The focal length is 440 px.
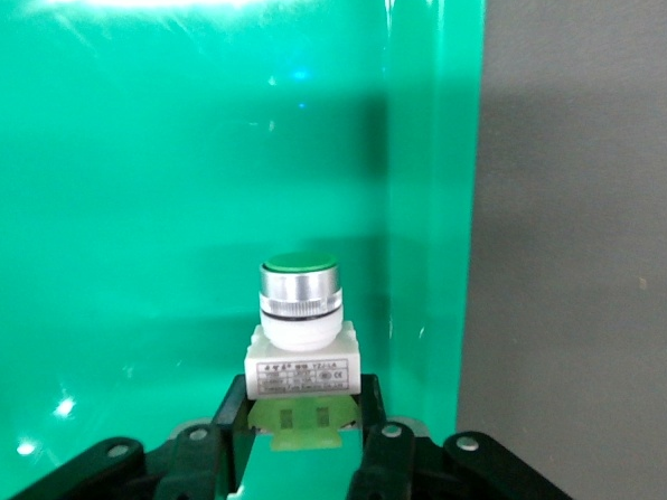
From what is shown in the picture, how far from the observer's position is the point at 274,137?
0.536 feet

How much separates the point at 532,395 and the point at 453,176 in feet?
0.465

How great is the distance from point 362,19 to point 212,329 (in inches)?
5.55

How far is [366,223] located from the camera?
0.586ft

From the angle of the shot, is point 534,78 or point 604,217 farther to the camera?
point 604,217

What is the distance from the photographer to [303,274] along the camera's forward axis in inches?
5.42

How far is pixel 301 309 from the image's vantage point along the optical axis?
139 millimetres

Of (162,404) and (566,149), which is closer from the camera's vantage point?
(566,149)

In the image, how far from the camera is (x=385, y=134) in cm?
16.4

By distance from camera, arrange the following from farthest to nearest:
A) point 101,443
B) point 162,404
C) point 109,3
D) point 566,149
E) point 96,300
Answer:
point 162,404 > point 96,300 > point 566,149 > point 109,3 > point 101,443

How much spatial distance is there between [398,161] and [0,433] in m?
0.237

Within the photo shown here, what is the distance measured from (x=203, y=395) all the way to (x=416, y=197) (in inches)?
5.63

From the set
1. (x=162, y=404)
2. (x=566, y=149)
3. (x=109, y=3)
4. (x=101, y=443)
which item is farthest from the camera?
(x=162, y=404)

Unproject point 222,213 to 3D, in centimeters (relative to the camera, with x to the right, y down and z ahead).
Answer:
(-4.5, -1.5, 17.5)

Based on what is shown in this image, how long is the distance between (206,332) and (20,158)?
101 mm

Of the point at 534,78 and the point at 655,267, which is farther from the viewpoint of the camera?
the point at 655,267

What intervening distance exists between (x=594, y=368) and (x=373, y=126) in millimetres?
165

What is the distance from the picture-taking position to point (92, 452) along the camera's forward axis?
108 mm

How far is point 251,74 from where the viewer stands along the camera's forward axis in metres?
0.154

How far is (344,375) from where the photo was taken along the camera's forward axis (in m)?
0.142

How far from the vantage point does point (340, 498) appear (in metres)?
0.247

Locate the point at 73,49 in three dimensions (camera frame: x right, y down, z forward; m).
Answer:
(-0.090, -0.069, 0.150)

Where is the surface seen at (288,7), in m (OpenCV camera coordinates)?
(-0.015, -0.082, 0.146)
